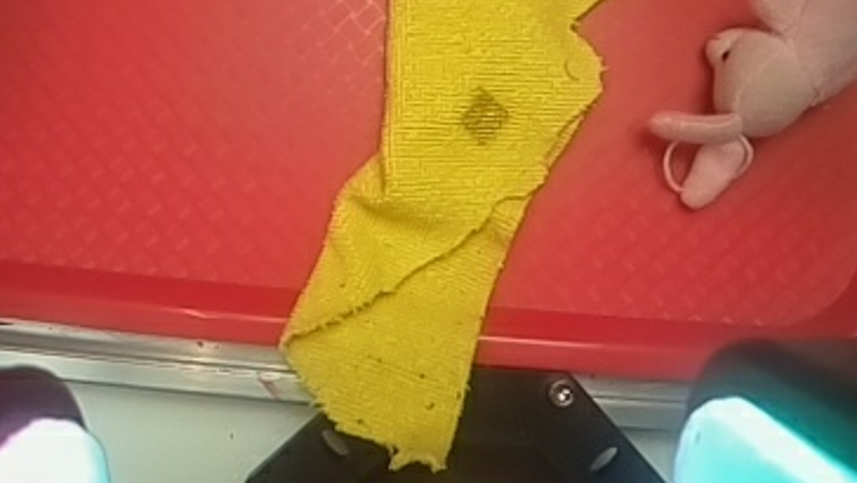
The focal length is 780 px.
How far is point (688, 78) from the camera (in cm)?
29.0
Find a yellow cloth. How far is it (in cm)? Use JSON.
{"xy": [460, 187], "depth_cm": 27.4}
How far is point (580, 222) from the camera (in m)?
0.285
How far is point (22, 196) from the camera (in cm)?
29.0
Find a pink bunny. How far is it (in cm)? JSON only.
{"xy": [780, 76], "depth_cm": 26.2}
